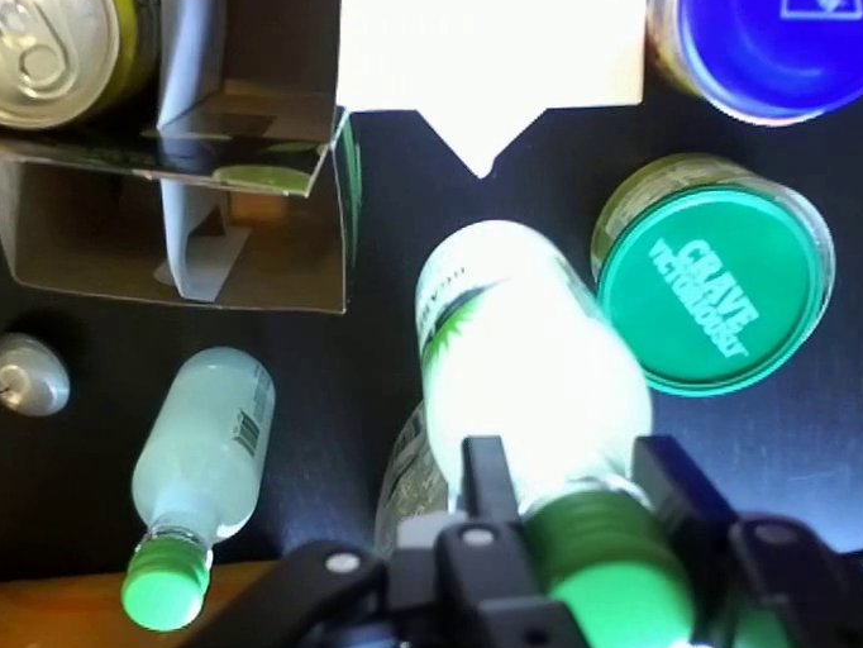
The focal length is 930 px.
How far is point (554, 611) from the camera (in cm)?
10.3
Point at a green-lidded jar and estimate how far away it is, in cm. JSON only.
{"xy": [720, 286], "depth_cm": 37.1}
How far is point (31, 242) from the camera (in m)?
0.318
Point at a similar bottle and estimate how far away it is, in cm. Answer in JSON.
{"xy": [206, 441], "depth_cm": 35.8}
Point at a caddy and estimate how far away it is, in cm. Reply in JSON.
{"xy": [263, 251], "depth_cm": 36.2}
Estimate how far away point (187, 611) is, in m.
0.301
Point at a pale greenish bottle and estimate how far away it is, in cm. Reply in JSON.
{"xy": [530, 363], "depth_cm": 19.3}
